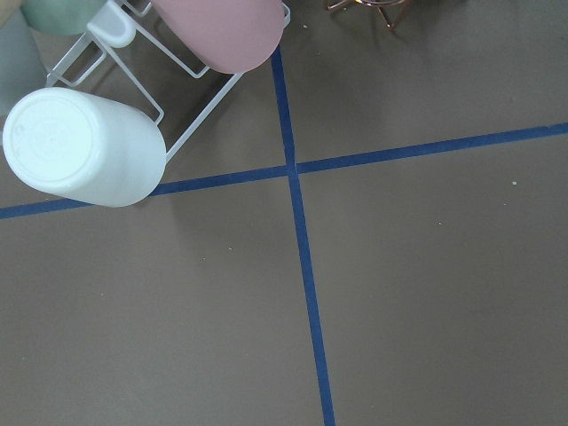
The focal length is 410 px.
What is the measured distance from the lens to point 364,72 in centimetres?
37.2

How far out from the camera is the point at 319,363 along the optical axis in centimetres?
37.8

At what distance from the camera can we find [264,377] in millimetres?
379

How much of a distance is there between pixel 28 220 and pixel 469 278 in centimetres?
40.7

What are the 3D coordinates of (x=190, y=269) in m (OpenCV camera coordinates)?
(-0.086, 0.050, 0.379)

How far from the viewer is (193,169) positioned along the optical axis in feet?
1.240

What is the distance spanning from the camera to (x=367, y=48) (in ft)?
1.220

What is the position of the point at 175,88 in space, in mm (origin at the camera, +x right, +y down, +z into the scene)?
(-100, -116, 377)

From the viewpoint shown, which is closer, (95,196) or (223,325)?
(95,196)

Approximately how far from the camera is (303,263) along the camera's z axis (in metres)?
0.377

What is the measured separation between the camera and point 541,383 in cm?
37.3

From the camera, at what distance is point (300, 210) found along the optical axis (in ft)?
1.234

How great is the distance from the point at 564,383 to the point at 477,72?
0.962 feet

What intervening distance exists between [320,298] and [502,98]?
0.797ft

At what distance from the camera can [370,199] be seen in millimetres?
374

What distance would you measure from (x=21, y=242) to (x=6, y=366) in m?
0.118

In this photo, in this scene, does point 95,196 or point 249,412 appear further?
point 249,412

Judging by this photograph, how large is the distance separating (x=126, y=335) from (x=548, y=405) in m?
0.392

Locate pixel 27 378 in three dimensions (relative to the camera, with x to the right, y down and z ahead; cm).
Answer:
(-24.1, 15.3, 38.5)

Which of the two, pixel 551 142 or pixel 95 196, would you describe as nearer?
pixel 95 196

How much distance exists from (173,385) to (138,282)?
0.331ft
